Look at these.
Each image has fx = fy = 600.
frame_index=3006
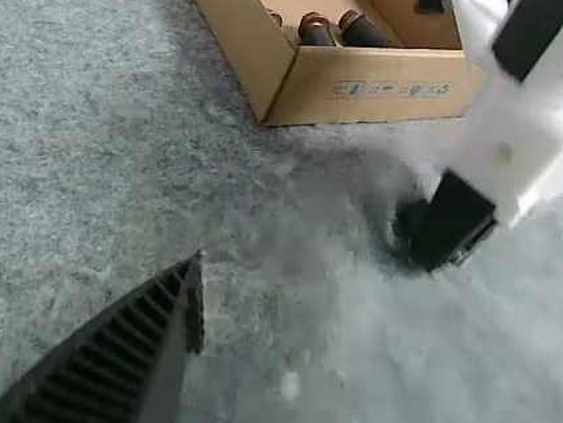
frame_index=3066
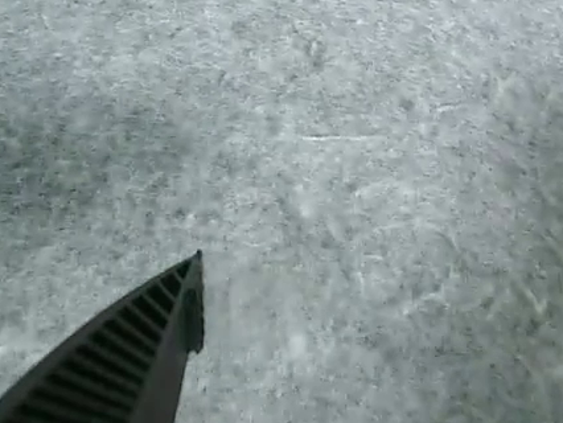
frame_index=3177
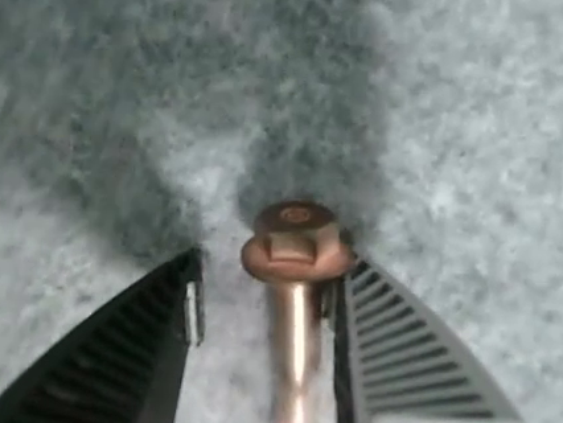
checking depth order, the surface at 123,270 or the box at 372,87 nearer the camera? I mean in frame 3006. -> surface at 123,270
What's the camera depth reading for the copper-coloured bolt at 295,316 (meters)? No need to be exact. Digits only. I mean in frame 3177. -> 0.12
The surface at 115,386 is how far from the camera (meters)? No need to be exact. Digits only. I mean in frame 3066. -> 0.09
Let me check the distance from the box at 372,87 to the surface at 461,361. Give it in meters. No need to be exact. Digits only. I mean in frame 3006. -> 0.15
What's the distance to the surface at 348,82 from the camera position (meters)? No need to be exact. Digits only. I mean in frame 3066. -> 0.25
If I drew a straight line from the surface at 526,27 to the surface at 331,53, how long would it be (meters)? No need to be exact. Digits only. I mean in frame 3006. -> 0.11
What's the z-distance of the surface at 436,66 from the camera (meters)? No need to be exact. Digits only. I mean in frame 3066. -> 0.27
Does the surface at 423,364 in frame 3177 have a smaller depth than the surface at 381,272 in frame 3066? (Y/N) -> Y
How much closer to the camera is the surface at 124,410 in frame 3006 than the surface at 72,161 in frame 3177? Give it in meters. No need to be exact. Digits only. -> 0.04
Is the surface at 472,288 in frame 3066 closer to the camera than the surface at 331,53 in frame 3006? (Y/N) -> Y
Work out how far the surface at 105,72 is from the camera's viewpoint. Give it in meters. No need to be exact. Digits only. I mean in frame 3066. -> 0.22
